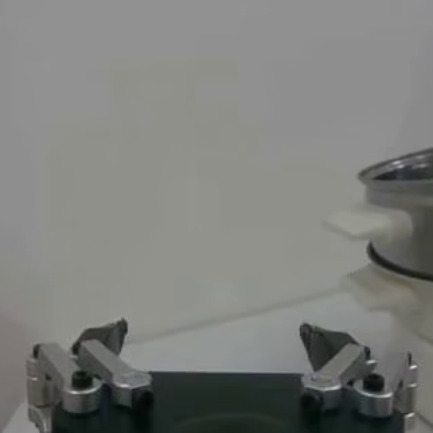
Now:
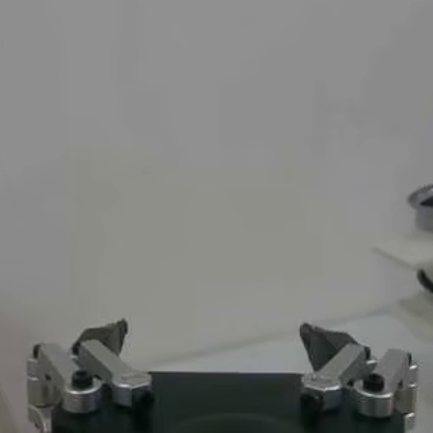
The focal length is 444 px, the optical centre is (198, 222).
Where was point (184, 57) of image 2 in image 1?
[149, 35]
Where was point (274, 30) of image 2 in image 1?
[239, 10]
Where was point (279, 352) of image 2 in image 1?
[240, 334]
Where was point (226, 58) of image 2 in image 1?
[191, 37]
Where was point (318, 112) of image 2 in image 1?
[282, 93]
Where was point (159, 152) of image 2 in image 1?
[124, 132]
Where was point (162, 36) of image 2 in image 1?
[126, 14]
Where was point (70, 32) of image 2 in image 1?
[32, 8]
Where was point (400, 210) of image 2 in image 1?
[362, 191]
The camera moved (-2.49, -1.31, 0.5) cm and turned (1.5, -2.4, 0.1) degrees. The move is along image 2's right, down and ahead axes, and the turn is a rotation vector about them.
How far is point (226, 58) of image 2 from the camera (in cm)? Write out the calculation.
In image 1: (191, 37)
Lens distortion: small
Without the rotation = (191, 37) rotated by (-1.5, 2.4, -0.1) degrees = (209, 50)
Parallax in x = 209 - 226 = -17 px
Pixels from centre = 209 - 198 = 11 px
Depth = (focal length · move right - pixels from centre · move ahead) / parallax = (444 · (-2.49) - 11 · 0.5) / (-17) = (-1105.56 - 5.5) / (-17) = -1111.06 / (-17) = 65.4 cm
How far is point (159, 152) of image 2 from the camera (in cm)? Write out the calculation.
In image 1: (124, 132)
Lens distortion: small
Without the rotation = (124, 132) rotated by (-1.5, 2.4, -0.1) degrees = (143, 145)
Parallax in x = 143 - 159 = -16 px
Pixels from centre = 143 - 198 = -55 px
Depth = (focal length · move right - pixels from centre · move ahead) / parallax = (444 · (-2.49) - (-55) · 0.5) / (-16) = (-1105.56 - (-27.5)) / (-16) = -1078.06 / (-16) = 67.4 cm
